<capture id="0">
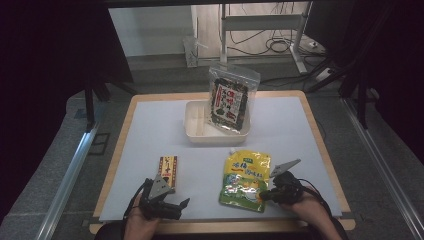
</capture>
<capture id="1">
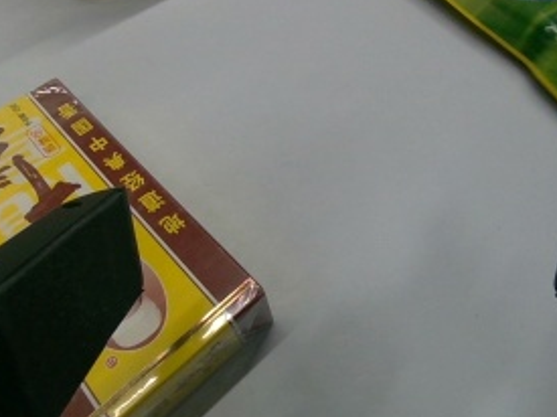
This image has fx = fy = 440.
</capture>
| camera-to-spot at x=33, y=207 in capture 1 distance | 14 cm. |
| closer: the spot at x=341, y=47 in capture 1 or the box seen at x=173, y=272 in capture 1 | The box seen at x=173, y=272 in capture 1. |
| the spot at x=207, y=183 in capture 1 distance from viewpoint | 17 cm. |
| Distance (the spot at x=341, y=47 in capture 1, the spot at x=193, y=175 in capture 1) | 9 cm. |
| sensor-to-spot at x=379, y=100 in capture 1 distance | 18 cm. |
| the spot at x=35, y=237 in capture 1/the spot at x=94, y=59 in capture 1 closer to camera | The spot at x=35, y=237 in capture 1. |
